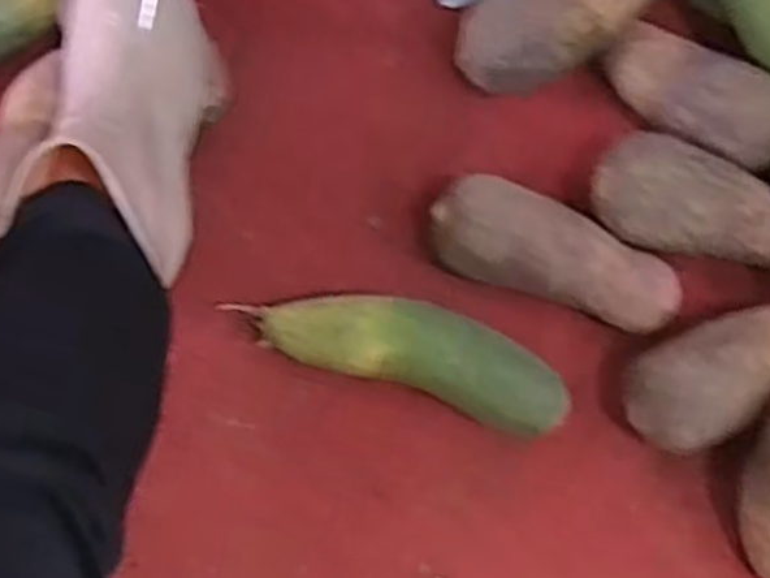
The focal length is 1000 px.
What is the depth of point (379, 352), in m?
0.628
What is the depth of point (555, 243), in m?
0.643
